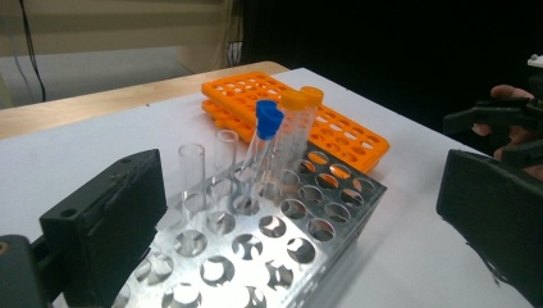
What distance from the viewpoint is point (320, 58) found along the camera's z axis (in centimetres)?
135.6

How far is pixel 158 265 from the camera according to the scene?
5.72 inches

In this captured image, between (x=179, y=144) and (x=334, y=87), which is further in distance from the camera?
(x=334, y=87)

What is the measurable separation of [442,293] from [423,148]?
27.3 cm

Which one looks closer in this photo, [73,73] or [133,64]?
[73,73]

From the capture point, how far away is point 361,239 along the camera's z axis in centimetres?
28.5

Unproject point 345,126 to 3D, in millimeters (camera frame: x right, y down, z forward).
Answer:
(98, -37, 370)

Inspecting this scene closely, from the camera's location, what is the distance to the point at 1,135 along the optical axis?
0.327m

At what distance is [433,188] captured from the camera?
38.2 centimetres

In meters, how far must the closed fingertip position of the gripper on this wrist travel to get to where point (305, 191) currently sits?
0.108

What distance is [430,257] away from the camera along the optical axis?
0.283 meters

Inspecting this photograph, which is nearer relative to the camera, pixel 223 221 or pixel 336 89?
pixel 223 221

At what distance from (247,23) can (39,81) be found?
1.015 meters

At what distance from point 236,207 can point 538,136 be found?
1.149ft

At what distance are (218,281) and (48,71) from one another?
7.178 ft

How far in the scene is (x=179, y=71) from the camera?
2126mm

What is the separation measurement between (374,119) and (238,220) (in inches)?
16.25

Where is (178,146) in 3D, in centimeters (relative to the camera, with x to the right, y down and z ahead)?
(-11.5, -0.9, 34.5)

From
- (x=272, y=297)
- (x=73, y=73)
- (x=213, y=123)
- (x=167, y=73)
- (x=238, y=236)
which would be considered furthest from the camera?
(x=167, y=73)

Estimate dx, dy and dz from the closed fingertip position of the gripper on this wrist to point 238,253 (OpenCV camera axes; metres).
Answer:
(-0.029, 0.055, 0.049)

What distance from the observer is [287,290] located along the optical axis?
0.150 m

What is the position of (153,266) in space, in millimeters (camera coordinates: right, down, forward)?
(-62, 58, 144)

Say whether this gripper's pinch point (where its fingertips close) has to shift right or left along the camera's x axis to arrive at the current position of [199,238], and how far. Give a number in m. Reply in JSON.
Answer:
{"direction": "left", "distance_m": 0.052}

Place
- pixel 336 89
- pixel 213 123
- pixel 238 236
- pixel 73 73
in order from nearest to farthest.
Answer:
pixel 238 236 < pixel 213 123 < pixel 336 89 < pixel 73 73

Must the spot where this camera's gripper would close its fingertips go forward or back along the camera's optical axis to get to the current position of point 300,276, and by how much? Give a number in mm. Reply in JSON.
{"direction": "forward", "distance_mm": 47}

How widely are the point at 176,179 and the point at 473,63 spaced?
1046mm

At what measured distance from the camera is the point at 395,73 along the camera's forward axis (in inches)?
43.84
